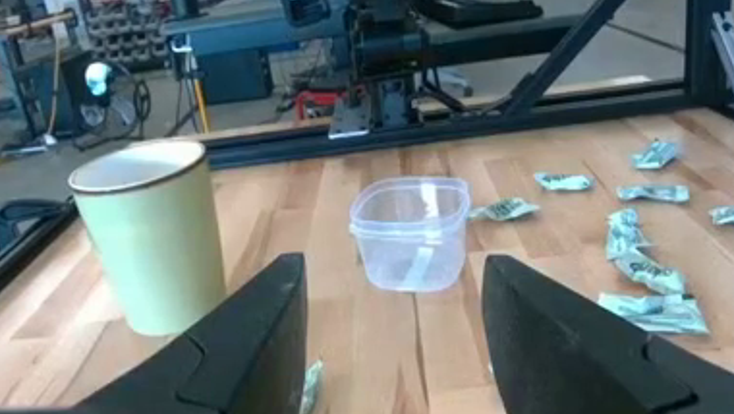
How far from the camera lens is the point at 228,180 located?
0.661 meters

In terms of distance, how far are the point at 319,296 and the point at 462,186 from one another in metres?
0.127

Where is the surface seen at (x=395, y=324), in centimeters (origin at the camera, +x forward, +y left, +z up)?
(40.8, -1.7, -7.4)

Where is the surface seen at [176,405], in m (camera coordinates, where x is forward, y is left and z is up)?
(0.059, 0.018, -0.018)

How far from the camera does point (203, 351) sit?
7.0 centimetres

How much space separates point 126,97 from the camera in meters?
3.562

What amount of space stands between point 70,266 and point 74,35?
3623 mm

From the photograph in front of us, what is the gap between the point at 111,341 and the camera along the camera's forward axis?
42.0 cm

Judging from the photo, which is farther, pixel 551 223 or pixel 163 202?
pixel 551 223

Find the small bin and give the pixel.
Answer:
(412, 229)

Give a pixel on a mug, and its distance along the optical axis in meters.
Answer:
(157, 233), 0.395 meters

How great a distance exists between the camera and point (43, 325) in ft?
1.468

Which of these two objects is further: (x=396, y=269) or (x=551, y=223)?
(x=551, y=223)

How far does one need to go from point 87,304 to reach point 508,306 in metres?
0.441

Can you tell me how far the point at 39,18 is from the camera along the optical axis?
357.2cm

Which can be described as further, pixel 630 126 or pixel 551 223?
pixel 630 126

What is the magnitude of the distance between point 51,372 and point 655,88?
0.649 metres

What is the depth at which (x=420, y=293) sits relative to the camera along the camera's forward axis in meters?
0.434

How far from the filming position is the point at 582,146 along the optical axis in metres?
0.616
